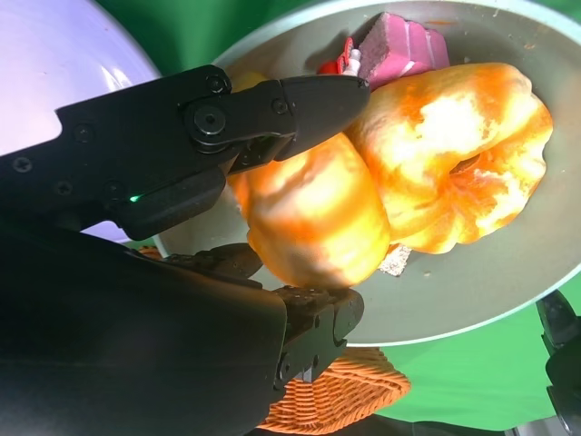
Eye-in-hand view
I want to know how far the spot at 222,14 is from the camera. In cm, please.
Around 17.6 cm.
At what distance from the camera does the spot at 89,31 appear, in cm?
The spot at 89,31 sits about 17.8 cm away.
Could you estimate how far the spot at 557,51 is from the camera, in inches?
That's 4.9 in.
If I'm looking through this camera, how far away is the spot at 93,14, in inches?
I'd estimate 6.5 in.
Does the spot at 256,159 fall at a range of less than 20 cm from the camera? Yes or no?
Yes.
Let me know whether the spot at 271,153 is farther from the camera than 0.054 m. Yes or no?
Yes.
